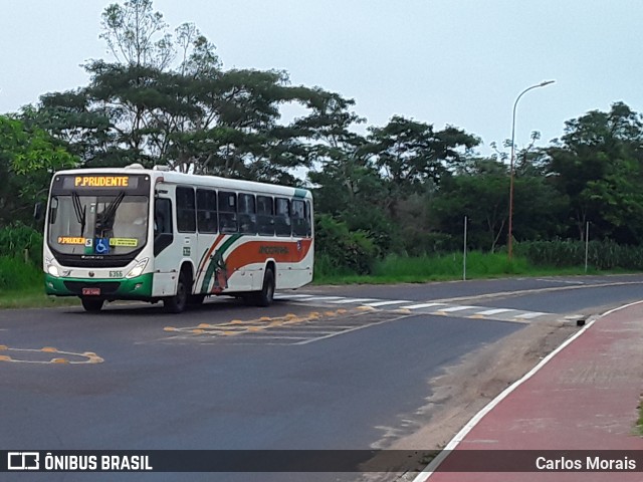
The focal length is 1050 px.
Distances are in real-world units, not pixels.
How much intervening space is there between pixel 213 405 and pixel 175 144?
4110 cm

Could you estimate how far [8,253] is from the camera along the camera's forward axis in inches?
1173

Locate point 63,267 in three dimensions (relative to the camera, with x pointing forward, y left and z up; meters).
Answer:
(22.02, 5.41, -0.56)

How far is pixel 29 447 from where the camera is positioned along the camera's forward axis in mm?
9070

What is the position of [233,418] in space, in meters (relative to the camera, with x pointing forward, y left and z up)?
(10.98, 0.92, -1.86)

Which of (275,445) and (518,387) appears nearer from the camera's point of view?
(275,445)

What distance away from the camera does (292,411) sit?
11.7 meters

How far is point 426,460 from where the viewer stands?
9406mm

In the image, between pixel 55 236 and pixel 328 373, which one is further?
pixel 55 236

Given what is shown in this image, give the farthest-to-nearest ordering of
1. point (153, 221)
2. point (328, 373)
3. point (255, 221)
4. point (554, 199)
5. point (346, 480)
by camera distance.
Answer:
point (554, 199) > point (255, 221) > point (153, 221) > point (328, 373) > point (346, 480)

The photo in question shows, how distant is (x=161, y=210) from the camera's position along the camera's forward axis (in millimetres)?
22484

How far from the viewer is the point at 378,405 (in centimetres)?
1248

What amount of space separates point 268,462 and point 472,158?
192 ft

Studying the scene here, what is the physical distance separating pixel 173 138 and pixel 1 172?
50.6ft

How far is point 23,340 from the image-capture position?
17234mm

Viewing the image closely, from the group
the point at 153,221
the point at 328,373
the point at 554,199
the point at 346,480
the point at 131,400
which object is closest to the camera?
the point at 346,480

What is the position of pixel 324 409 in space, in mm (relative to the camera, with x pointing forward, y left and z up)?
(11938, -29, -1914)

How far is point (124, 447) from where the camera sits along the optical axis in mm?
9250

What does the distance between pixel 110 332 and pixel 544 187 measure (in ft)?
158

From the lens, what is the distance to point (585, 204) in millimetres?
65375

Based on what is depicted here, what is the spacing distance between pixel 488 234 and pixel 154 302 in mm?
41874

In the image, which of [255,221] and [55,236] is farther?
[255,221]

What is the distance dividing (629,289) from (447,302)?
47.7 ft
